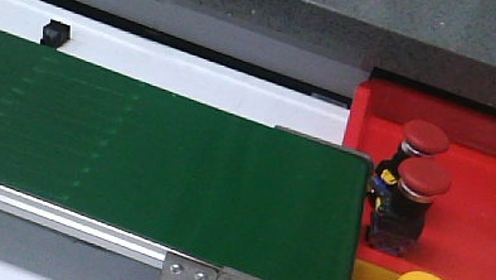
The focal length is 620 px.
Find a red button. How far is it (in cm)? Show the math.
Position in the image: (426, 136)
Endpoints: (403, 126), (447, 148)
Size in pixels = sqrt((447 - 403)^2 + (148 - 126)^2) = 49 px
Actual size ≈ 3.6 cm
Distance from the camera = focal length * actual size / size in pixels = 620 * 3.6 / 49 = 45.6 cm
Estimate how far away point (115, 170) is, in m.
0.400
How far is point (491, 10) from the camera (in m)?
0.639
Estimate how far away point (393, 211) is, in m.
0.468
